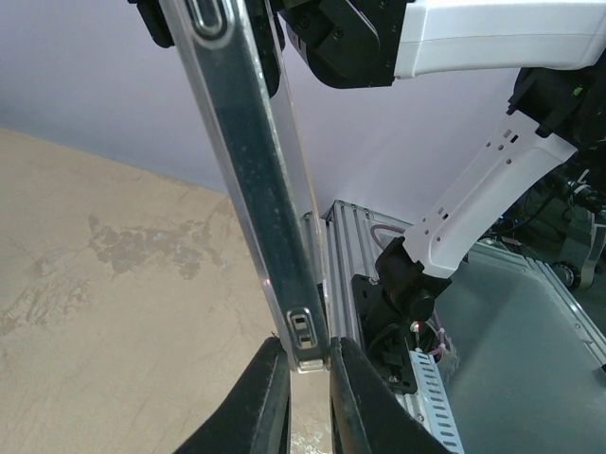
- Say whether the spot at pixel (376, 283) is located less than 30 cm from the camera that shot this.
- no
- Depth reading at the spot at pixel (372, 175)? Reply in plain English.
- In this image, the depth of the spot at pixel (372, 175) is roughly 76.6 cm.
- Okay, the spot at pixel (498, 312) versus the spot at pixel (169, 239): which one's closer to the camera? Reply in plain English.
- Of the spot at pixel (498, 312) and the spot at pixel (169, 239), the shallower in depth is the spot at pixel (169, 239).
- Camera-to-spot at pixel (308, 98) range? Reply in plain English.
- By my estimate, the spot at pixel (308, 98) is 65.9 cm from the camera.
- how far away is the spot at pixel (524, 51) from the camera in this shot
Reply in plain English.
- Looking through the camera, the spot at pixel (524, 51) is about 28.1 cm away.
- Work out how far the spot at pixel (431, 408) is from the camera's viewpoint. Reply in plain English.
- Measured from the camera, the spot at pixel (431, 408) is 47.2 cm away.
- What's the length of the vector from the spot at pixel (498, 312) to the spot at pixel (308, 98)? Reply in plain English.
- As the crow flies, the spot at pixel (498, 312) to the spot at pixel (308, 98) is 53.5 cm.
